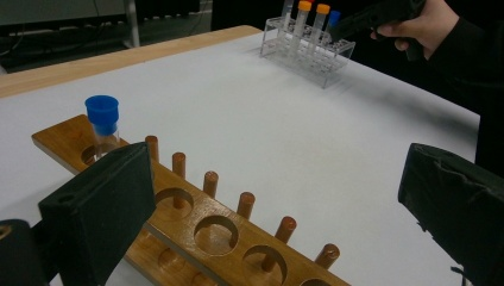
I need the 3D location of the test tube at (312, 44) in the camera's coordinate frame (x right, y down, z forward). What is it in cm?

[11.3, -18.5, 48.4]

